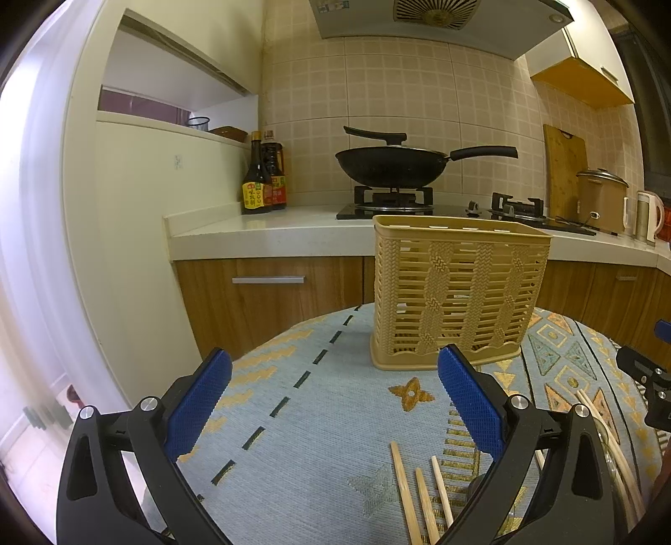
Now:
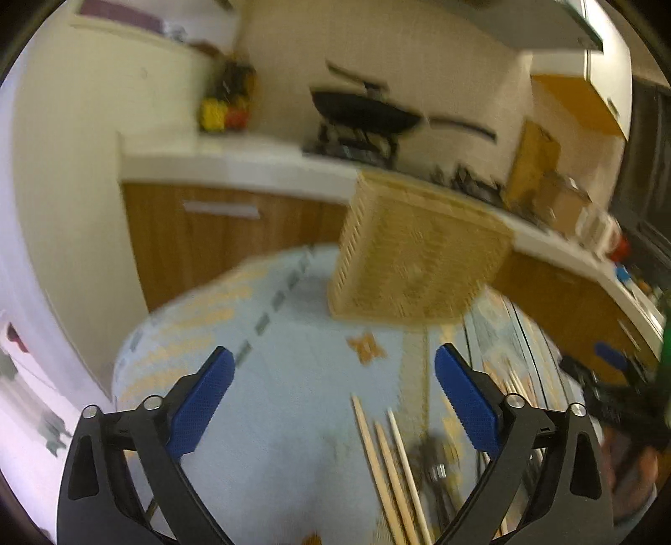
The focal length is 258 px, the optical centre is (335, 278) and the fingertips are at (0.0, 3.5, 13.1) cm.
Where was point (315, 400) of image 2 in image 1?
[350, 448]
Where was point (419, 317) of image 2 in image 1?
[468, 353]
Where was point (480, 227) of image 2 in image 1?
[507, 238]
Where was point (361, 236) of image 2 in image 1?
[384, 277]
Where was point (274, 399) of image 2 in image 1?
[308, 447]
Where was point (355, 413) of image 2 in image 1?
[392, 459]
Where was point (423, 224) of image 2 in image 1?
[443, 249]
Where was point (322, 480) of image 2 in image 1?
[349, 528]
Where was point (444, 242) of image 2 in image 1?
[471, 263]
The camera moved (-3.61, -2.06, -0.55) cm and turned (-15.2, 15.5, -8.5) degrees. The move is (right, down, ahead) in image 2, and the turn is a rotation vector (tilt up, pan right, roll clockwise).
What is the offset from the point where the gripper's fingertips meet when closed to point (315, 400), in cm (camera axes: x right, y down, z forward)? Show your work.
Match in image 1: (350, 448)
Lens distortion: large, but it mostly cancels out here
Corrected for the turn = (350, 448) rotated by (15.2, -15.5, 8.5) degrees = (263, 362)
Disparity in x = 263 - 315 = -52 px
Pixels from centre = 263 - 335 = -72 px
Depth = (focal length * move right - pixels from centre * move ahead) / disparity = (258 * (-3.61) - (-72) * (-0.55)) / (-52) = (-931.38 - 39.6) / (-52) = -970.98 / (-52) = 18.7 cm
Right of the camera: about -1.6 cm
Down from the camera: about 9.7 cm
From the fingertips = (right, down, depth) - fingertips = (-1.6, 9.7, 18.7) - (0.0, 3.5, 13.1) = (-1.6, 6.2, 5.6) cm
Between the fingers? no
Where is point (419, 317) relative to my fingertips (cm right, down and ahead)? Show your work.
Match in image 1: (468, 353)
Lens distortion: too large to triangulate
Depth: about 28.4 cm
Right of the camera: about 9.7 cm
Down from the camera: about 4.5 cm
From the fingertips = (right, down, depth) - fingertips = (9.7, 4.5, 28.4) - (0.0, 3.5, 13.1) = (9.7, 1.0, 15.3) cm
Between the fingers? no
